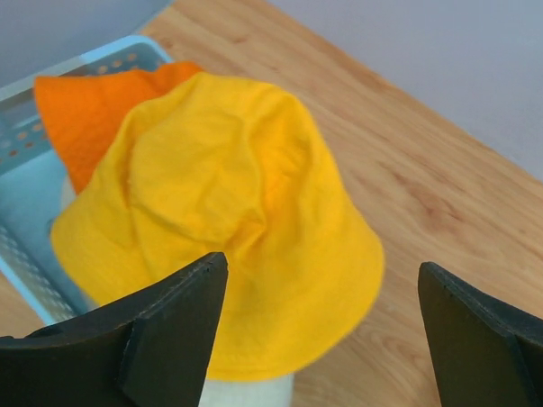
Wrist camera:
Counting everything to the gripper's left as seen by the camera, is the orange hat at pixel (85, 104) one of the things counted? yes
Reading the photo right to left like a line of Arabic text, do you come to the orange hat at pixel (85, 104) after or before the photo's centre? after
If you crop this photo a little at a time from the bottom edge, which of the orange hat at pixel (85, 104) or the yellow hat at pixel (217, 179) gets cut off first? the yellow hat
